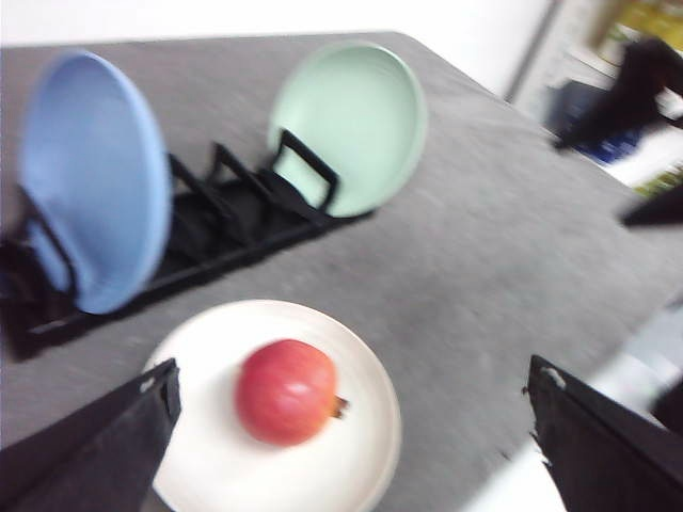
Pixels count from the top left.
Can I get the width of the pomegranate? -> 7.7 centimeters
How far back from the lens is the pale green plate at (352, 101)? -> 60.0 centimeters
